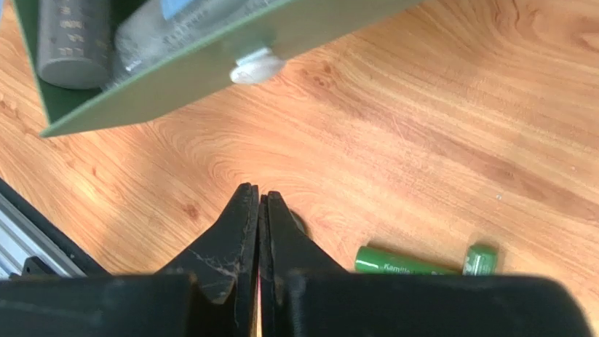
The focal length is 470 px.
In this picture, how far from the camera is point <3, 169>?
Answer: 0.543 m.
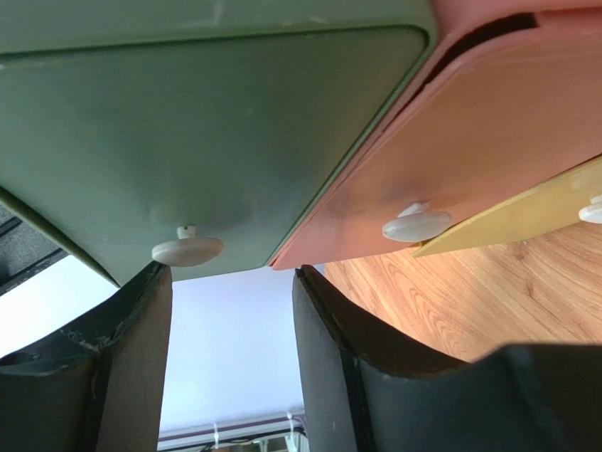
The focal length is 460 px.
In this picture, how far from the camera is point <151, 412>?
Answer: 0.097 m.
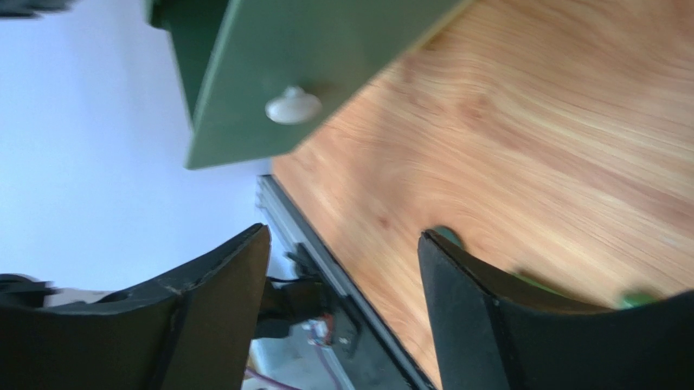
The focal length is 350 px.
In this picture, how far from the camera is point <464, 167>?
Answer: 0.293 m.
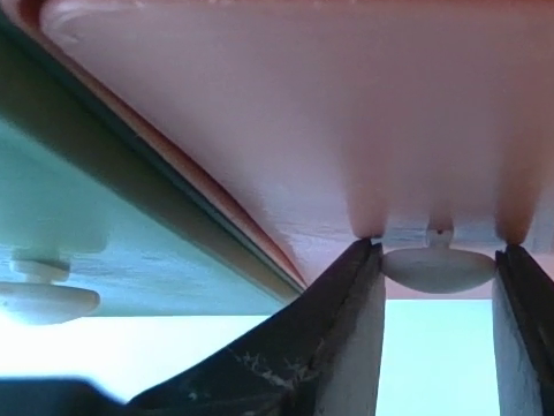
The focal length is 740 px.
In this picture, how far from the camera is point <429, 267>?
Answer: 0.135 m.
